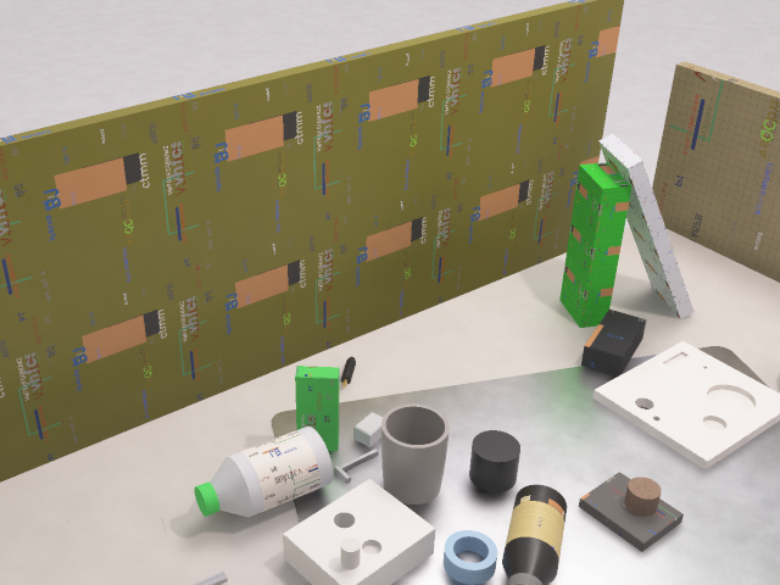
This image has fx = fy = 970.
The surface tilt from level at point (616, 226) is 90 degrees.
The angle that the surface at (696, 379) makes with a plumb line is 90 degrees.
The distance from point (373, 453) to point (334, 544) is 6 inches.
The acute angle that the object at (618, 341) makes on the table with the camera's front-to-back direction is 27 degrees.
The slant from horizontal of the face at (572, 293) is 90 degrees.
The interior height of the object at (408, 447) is 3 inches.
